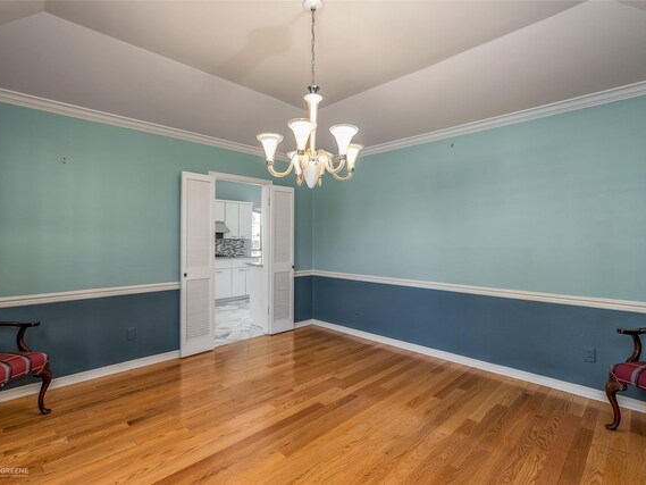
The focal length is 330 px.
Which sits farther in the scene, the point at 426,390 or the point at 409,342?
the point at 409,342

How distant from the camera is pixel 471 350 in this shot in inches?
146

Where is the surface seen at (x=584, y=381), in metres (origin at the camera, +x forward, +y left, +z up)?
(3.04, -2.31, -1.23)

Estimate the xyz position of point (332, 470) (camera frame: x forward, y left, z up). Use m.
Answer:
(2.01, -0.05, -1.38)

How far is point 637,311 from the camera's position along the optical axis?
282 cm

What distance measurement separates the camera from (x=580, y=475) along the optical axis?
204cm

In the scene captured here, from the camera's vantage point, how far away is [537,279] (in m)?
3.30

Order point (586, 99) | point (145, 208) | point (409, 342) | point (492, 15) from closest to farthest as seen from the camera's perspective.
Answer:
point (492, 15) → point (586, 99) → point (145, 208) → point (409, 342)

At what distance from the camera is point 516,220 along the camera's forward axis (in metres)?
3.43

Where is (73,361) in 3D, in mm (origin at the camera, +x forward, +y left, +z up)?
(3069, 2387, -1137)

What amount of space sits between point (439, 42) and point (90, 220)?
3416mm

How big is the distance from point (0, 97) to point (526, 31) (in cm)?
405

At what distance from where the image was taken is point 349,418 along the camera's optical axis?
2.59 m

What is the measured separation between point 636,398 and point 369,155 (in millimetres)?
3620

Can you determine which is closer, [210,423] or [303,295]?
[210,423]

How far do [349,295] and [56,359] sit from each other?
3.44 m

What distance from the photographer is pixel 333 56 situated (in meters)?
2.41

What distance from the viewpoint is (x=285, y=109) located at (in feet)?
10.9

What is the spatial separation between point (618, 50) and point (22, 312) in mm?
5055

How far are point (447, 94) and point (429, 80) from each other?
0.32 metres

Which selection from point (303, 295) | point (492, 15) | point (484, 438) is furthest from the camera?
point (303, 295)

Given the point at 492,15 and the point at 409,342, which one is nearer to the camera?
the point at 492,15

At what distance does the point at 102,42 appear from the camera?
219cm
